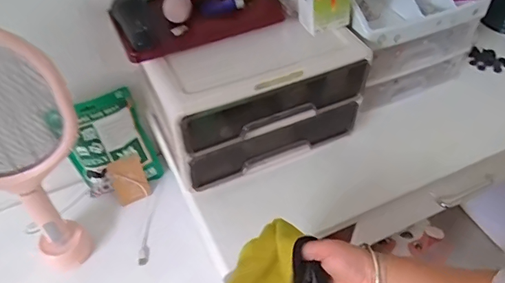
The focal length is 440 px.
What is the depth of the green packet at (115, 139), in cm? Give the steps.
Endpoints: (117, 88), (152, 180)
True size ≈ 19.5 cm
Size in pixels = √((152 - 117)² + (180 - 88)²) = 98 px
Distance = focal length · true size / size in pixels = 440 · 19.5 / 98 = 87.6 cm
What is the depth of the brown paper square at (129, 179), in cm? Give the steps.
Endpoints: (121, 158), (137, 200)
True size ≈ 9.4 cm
Size in pixels = √((137 - 121)² + (200 - 158)²) = 45 px
Distance = focal length · true size / size in pixels = 440 · 9.4 / 45 = 91.9 cm
